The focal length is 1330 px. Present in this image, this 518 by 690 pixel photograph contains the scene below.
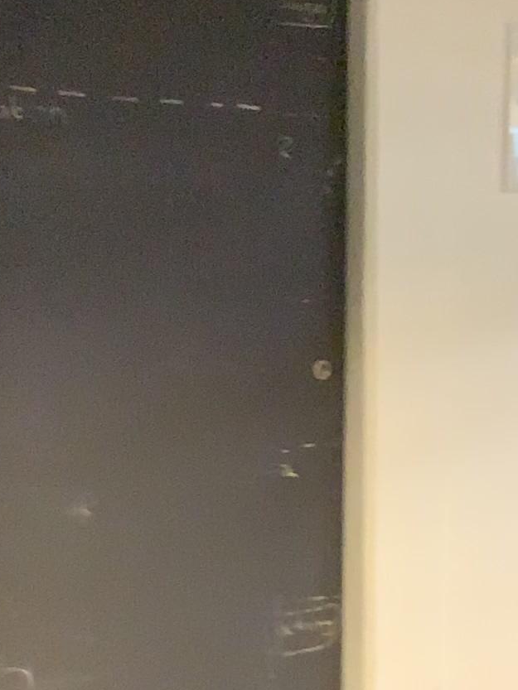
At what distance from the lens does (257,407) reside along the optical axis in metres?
3.16

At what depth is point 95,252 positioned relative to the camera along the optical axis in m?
2.89

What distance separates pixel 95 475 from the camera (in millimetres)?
2925

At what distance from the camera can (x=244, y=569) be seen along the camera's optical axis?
3177mm

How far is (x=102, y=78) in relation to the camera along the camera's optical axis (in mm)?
2867

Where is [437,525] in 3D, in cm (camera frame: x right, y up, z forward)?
(47, -48, 349)

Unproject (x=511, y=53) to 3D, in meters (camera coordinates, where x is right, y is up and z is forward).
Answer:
(0.65, 0.74, 3.47)

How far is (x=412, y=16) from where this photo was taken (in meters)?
3.30

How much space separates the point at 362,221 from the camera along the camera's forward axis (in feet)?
10.8

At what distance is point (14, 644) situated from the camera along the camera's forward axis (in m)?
2.84

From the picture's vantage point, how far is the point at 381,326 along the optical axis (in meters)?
3.33

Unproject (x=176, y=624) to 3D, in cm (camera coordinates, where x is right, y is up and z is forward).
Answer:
(-19, -65, 307)

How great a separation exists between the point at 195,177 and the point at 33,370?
0.57 metres
